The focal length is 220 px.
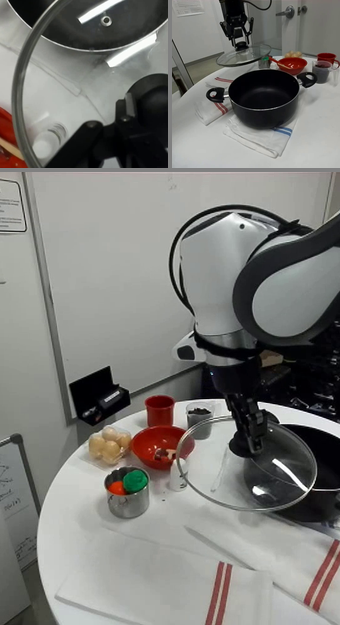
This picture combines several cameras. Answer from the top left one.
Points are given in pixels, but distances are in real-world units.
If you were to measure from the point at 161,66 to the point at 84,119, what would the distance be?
16.9 centimetres

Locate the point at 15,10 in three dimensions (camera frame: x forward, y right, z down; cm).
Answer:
(30.8, -8.9, -9.7)

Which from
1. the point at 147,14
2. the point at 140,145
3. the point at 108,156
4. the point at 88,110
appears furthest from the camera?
the point at 88,110

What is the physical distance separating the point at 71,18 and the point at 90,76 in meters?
0.106

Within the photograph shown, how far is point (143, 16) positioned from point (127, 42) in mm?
51

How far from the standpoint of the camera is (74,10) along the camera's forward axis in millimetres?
384

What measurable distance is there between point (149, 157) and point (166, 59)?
301 millimetres

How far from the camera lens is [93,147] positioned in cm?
10.5

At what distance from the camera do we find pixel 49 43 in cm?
40.1

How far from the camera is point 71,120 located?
40.8cm

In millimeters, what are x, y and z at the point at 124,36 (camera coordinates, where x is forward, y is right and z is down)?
(367, 69, -82)

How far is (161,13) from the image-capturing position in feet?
1.094

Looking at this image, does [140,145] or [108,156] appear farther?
[108,156]

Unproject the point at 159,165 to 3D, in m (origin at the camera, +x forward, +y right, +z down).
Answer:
(0.080, 0.029, 0.032)

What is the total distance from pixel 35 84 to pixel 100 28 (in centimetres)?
15.5

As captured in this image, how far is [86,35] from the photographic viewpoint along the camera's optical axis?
382 mm

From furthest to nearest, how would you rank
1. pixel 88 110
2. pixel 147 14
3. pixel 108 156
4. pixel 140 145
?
1. pixel 88 110
2. pixel 147 14
3. pixel 108 156
4. pixel 140 145

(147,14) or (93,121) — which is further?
(147,14)

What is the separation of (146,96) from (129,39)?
228 millimetres

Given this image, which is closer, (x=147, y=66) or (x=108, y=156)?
(x=108, y=156)

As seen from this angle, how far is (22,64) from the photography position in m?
0.216

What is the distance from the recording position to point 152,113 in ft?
0.495

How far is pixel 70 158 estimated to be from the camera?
0.096 meters
